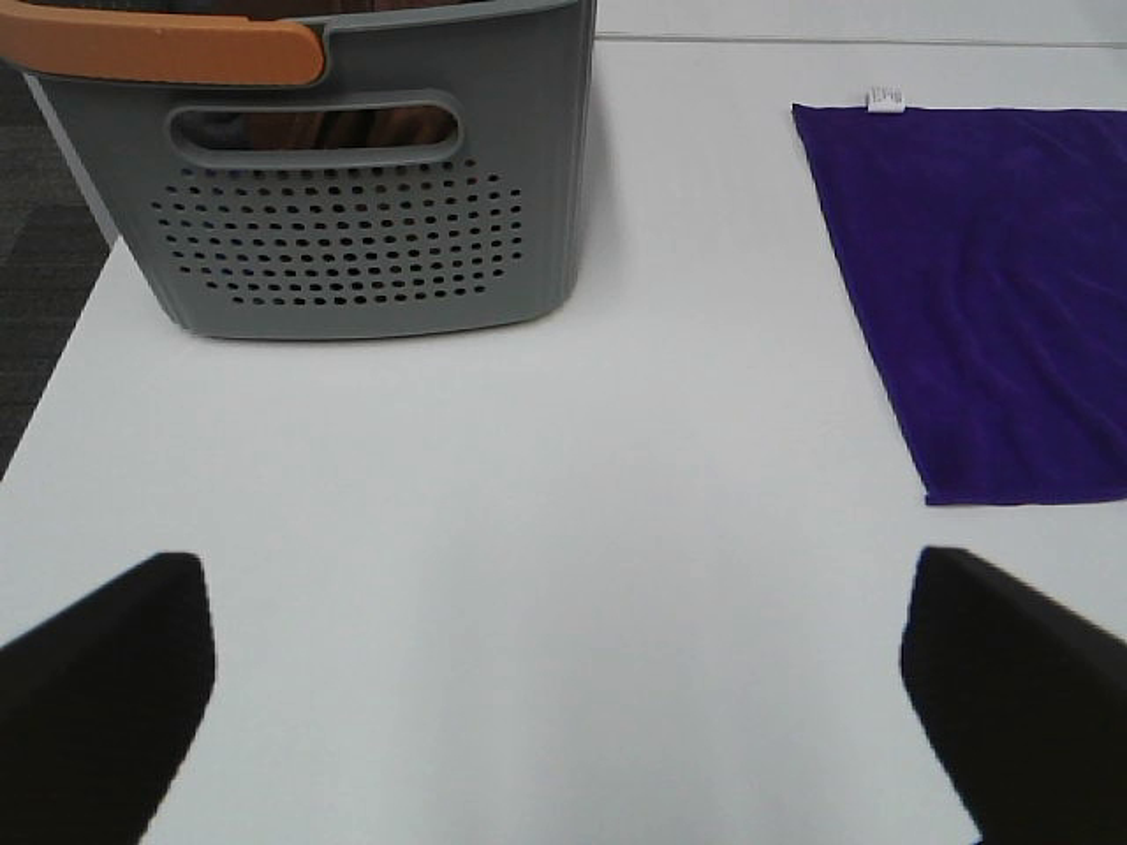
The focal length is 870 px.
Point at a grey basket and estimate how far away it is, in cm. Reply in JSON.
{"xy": [372, 231], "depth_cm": 41.1}
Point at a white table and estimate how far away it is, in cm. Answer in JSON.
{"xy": [530, 495], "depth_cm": 41.9}
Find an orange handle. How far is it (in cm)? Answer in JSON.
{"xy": [161, 43], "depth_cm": 32.4}
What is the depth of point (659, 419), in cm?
45.0
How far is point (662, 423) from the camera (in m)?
0.449
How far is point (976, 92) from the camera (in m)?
0.652
